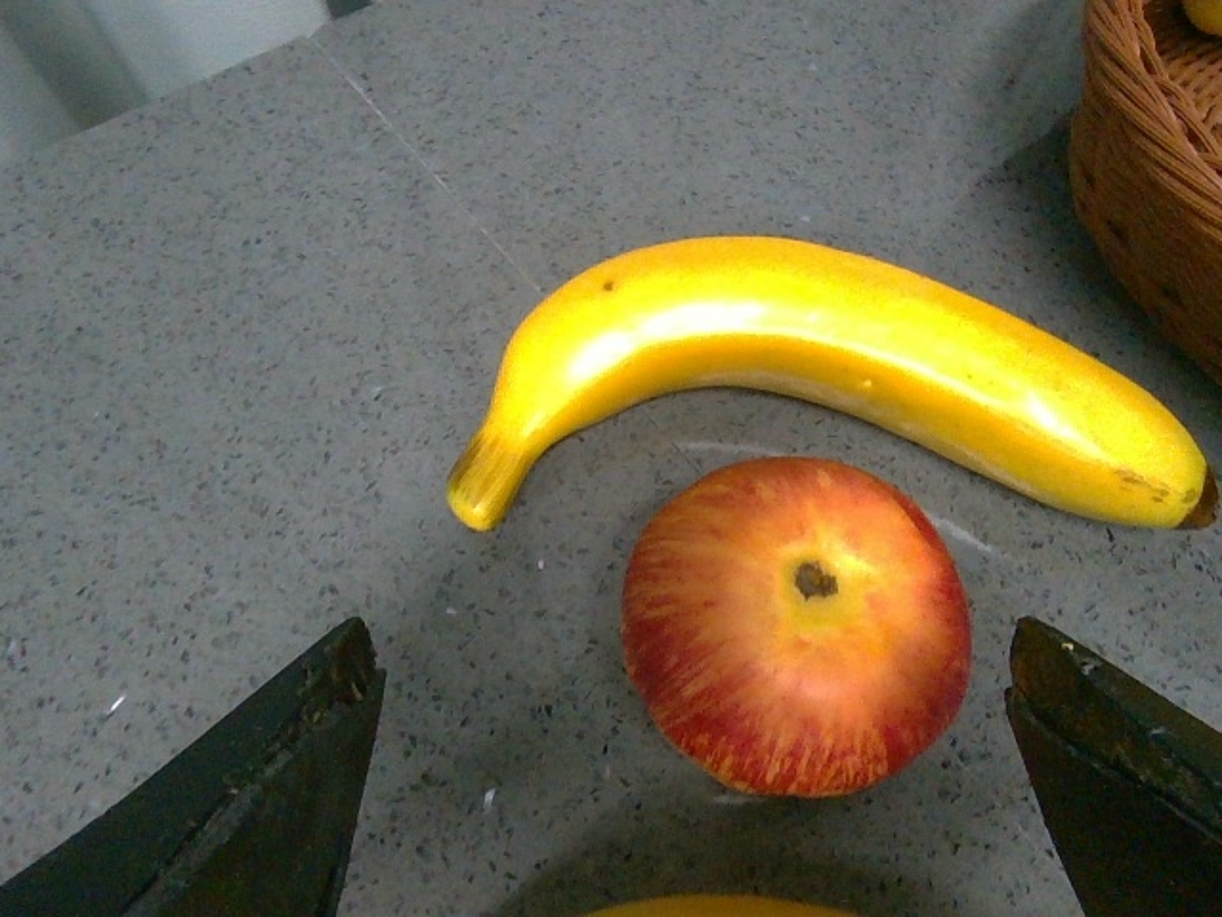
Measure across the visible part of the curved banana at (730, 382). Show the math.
Physical size ≈ 16.0 cm
Opposite edges: (496, 384), (1128, 381)
Apparent size = sqrt((1128 - 496)^2 + (384 - 381)^2) = 632 px
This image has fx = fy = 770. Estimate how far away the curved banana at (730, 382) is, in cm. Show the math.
Distance = focal length * physical size / apparent size = 770 * 16.0 / 632 = 19.5 cm
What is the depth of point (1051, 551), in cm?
20.6
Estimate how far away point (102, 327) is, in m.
0.237
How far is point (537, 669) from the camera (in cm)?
19.1
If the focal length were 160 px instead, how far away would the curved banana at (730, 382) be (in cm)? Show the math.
Distance = focal length * physical size / apparent size = 160 * 16.0 / 632 = 4.1 cm
